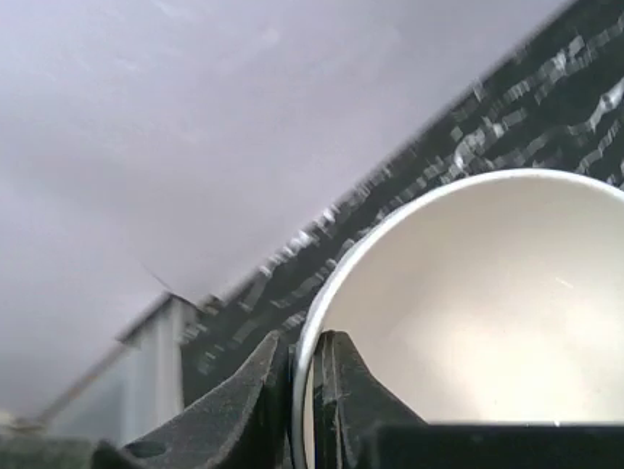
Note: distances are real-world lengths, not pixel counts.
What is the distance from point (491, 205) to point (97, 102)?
0.422 m

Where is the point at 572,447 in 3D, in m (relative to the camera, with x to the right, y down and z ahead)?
(0.015, 0.013, 0.032)

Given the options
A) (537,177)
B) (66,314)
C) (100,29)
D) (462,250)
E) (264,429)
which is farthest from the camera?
(66,314)

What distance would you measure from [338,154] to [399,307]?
16.11 inches

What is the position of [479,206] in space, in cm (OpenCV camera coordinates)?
(4.7, -0.8, 15.8)

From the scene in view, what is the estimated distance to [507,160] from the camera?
1.408ft

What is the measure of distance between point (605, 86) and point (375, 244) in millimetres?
336

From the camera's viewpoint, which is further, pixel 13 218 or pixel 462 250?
pixel 13 218

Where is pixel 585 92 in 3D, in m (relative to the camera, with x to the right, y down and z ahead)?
(0.199, -0.103, 0.412)

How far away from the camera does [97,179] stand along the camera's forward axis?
21.39 inches

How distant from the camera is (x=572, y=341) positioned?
0.586ft

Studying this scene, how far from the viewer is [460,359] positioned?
18.2cm

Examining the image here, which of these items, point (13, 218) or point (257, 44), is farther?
point (13, 218)

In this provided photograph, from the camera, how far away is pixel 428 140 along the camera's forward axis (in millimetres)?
500

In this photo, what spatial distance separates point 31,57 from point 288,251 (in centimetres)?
26.6

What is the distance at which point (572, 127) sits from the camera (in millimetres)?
404

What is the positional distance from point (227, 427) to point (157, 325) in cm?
59.1

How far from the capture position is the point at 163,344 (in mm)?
617

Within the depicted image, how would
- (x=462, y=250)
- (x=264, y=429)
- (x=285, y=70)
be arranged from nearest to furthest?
(x=264, y=429) < (x=462, y=250) < (x=285, y=70)

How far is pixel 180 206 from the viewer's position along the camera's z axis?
0.579 metres

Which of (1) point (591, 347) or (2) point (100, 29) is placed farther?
(2) point (100, 29)

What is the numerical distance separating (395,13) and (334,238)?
196 mm

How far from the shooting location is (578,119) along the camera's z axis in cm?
40.4
